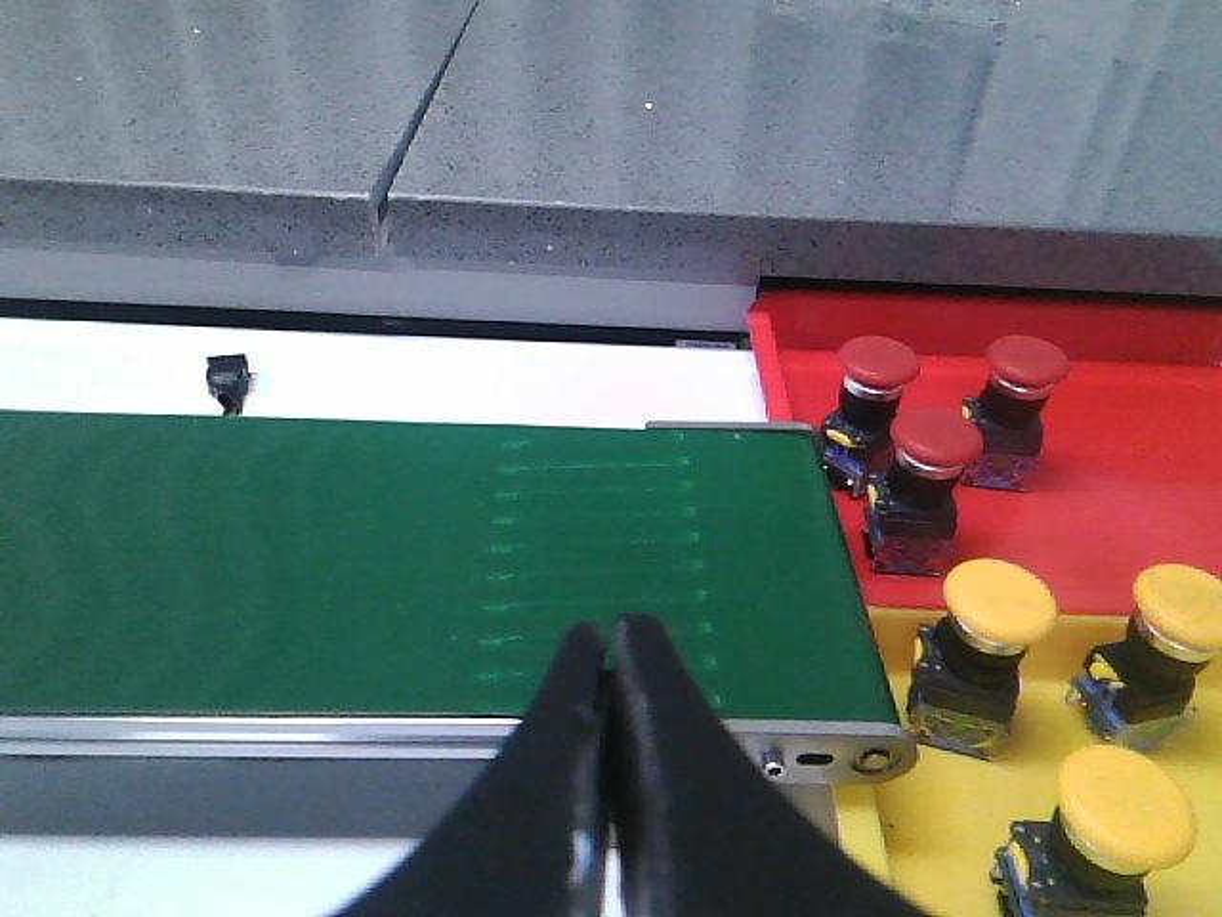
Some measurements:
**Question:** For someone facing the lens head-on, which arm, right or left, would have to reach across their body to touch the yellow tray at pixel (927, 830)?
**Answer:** right

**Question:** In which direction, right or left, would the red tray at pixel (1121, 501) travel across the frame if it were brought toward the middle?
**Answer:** left

